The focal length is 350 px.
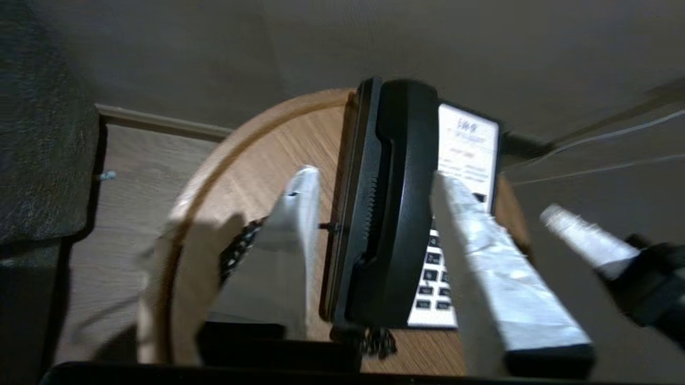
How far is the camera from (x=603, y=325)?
85.3 centimetres

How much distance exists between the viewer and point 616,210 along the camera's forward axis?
85.1 centimetres

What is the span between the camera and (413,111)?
277 mm

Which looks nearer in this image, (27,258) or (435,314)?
(435,314)

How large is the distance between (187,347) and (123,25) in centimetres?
36.5

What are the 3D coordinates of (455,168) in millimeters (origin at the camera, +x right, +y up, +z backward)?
(102, 30, -332)

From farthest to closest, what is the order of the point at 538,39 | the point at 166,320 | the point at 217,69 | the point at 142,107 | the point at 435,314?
the point at 142,107, the point at 217,69, the point at 538,39, the point at 435,314, the point at 166,320

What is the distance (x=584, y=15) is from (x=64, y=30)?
0.58 meters

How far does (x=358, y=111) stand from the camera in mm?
301

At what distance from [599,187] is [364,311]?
2.937 feet

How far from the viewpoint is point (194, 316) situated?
0.880 feet

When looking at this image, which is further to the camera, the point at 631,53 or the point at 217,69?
the point at 217,69

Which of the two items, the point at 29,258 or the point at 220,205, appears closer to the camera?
the point at 220,205

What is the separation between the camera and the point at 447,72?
47.5cm

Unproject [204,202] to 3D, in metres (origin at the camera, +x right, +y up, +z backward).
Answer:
(-0.117, -0.002, -0.280)

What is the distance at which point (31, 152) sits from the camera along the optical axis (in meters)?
0.38

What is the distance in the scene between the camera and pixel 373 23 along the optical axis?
14.72 inches

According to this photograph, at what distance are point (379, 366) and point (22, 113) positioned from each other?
443 mm

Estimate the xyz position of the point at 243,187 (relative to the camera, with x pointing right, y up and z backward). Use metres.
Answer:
(-0.089, 0.011, -0.295)

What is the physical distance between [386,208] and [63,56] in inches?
19.33

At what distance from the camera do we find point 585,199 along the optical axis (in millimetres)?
922

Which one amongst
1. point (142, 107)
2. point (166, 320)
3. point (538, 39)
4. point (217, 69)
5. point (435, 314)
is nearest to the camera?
point (166, 320)

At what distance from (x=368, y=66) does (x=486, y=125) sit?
19.5 centimetres
